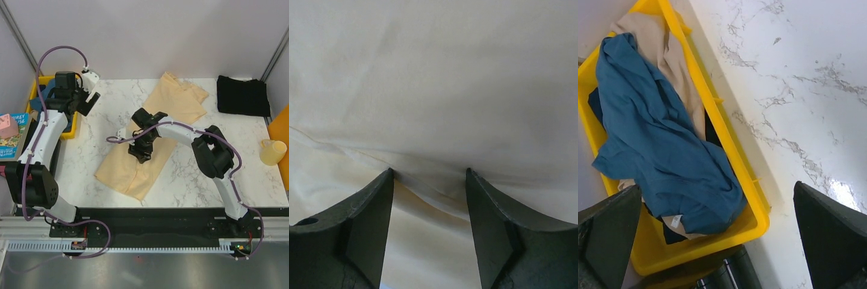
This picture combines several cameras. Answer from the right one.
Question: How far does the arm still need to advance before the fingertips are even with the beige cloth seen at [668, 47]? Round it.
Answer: About 26 cm along the axis.

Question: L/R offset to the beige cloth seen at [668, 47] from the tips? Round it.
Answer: From here, 7 cm to the left.

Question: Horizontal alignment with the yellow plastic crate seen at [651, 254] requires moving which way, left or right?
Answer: The yellow plastic crate seen at [651, 254]? left.

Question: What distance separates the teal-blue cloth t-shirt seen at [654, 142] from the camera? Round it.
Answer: Close to 35 cm.

